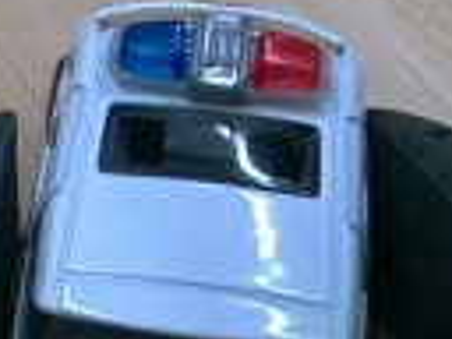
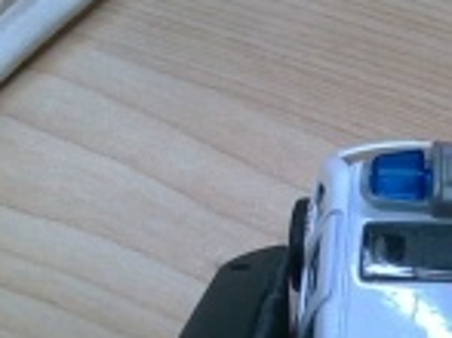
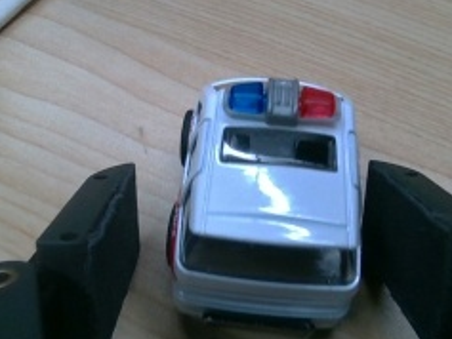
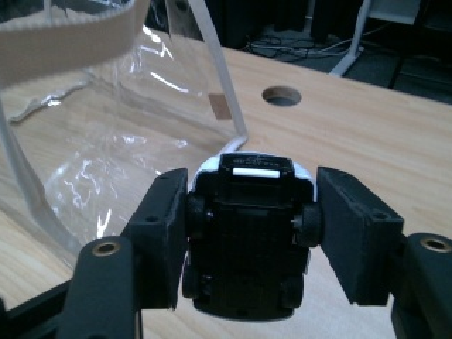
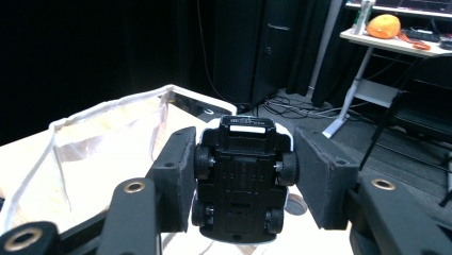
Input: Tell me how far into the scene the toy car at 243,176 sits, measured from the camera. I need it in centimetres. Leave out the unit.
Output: 9.4
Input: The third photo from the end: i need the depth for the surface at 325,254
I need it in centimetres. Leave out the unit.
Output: 7.6
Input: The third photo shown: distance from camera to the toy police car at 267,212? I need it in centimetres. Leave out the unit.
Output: 7.5
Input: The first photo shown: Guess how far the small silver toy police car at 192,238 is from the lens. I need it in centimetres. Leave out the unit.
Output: 7.6
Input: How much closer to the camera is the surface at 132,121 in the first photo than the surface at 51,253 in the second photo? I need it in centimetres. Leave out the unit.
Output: 4.9
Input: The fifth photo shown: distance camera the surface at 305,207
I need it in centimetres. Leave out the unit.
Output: 42.1
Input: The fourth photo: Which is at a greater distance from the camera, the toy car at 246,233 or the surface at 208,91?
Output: surface at 208,91
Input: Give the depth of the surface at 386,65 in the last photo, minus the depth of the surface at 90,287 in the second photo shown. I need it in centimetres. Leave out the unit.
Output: 148.7
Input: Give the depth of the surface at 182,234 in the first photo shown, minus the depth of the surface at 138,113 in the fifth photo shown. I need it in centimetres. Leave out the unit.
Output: -27.4
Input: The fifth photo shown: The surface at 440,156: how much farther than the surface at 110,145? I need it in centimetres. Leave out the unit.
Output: 121.2
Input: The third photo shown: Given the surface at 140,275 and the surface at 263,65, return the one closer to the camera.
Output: surface at 140,275
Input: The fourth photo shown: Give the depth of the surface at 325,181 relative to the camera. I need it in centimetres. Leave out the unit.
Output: 9.2
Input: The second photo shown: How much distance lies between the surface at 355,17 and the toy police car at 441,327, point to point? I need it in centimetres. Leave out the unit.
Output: 10.6
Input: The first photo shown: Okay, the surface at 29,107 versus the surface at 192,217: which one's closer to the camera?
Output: surface at 192,217
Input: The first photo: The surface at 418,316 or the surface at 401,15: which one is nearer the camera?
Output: surface at 418,316
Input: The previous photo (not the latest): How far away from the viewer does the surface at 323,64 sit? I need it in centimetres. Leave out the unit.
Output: 170.2
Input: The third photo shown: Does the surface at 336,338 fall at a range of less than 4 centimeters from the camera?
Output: No.
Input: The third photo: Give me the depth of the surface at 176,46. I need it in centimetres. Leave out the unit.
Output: 14.5
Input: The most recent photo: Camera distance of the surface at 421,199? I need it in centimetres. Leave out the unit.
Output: 125.0
